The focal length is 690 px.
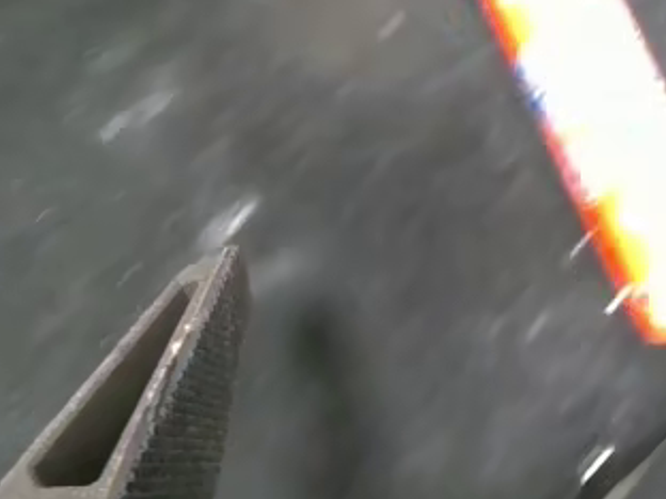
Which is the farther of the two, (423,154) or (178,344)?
(423,154)

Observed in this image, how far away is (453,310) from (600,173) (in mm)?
56

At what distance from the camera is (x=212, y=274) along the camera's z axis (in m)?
0.118

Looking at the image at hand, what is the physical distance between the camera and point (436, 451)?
6.26 inches

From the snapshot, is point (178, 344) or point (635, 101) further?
point (635, 101)

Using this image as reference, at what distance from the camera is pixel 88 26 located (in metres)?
0.176

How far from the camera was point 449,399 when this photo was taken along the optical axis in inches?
6.39

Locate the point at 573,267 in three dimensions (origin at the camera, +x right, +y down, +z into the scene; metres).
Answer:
(0.063, 0.005, 0.174)

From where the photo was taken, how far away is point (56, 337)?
0.161 meters

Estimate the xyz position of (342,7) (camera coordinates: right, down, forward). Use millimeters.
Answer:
(3, -62, 183)

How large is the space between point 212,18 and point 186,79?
17 mm

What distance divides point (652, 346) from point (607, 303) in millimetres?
17

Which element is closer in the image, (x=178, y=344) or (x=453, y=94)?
(x=178, y=344)

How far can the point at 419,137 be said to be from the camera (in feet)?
0.582

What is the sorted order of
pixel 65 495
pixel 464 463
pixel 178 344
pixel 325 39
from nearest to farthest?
pixel 65 495
pixel 178 344
pixel 464 463
pixel 325 39

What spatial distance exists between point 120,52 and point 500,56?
0.096 meters

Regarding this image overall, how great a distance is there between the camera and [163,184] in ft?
0.558

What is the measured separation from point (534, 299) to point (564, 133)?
0.154 ft

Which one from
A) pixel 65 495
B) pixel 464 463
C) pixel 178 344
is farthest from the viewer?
pixel 464 463

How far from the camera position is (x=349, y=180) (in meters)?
0.173

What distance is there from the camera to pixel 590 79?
0.596 feet

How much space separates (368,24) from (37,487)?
13.9cm

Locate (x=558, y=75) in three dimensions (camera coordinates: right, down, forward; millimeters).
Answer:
(61, -47, 182)
